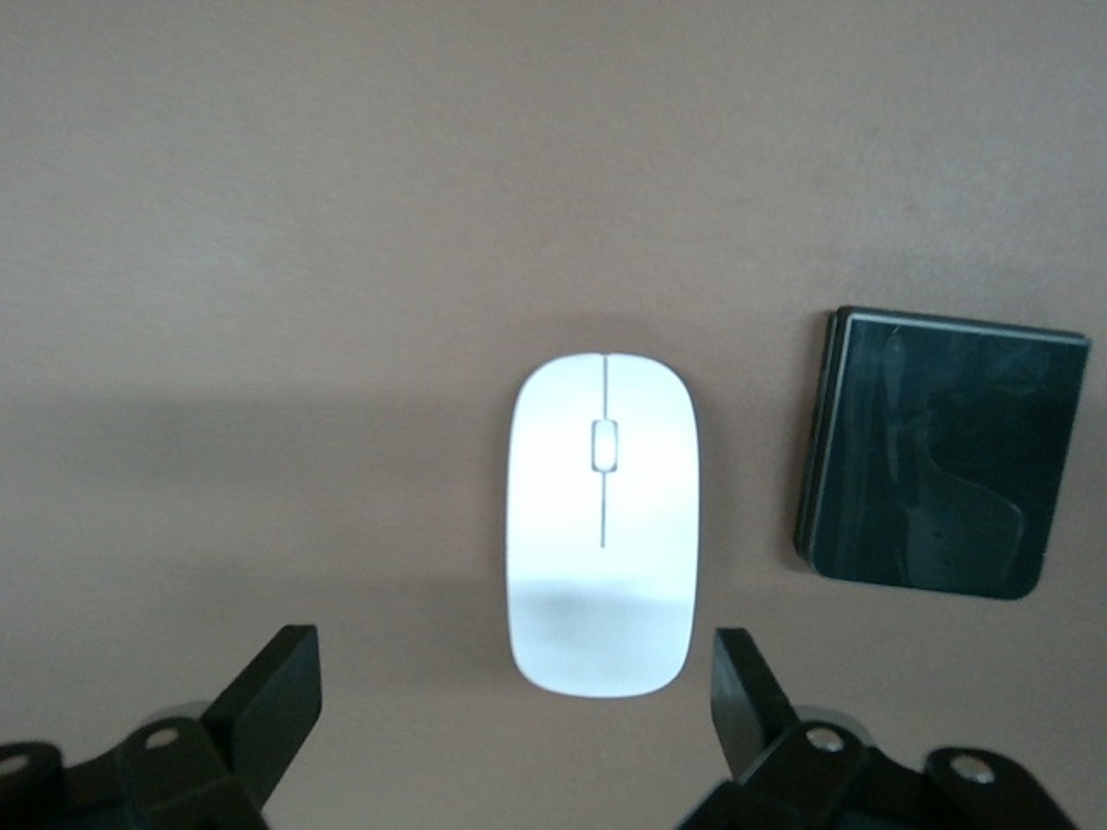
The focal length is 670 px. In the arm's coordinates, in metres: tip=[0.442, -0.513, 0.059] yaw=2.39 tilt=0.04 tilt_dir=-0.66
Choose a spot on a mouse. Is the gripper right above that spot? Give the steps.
Mouse: pixel (606, 441)
Going straight down, the gripper lands at: (530, 614)
Error right in the image: about 0.023 m
Error up in the image: about 0.053 m
Image right, in the arm's axes = (cos(yaw), sin(yaw)) = (cos(2.39), sin(2.39)) = (-0.731, 0.683)
Image up, in the arm's axes = (-sin(yaw), cos(yaw)) = (-0.683, -0.731)
Move = error right * image right + error up * image up = 0.023 * (-0.731, 0.683) + 0.053 * (-0.683, -0.731) = (-0.053, -0.023) m
Goal = tip + move = (0.442, -0.513) + (-0.053, -0.023) = (0.389, -0.536) m
Distance to move = sqrt((-0.053)^2 + (-0.023)^2) = 0.058 m
Lined up (within 0.02 m)? 0.058 >= 0.02, so no
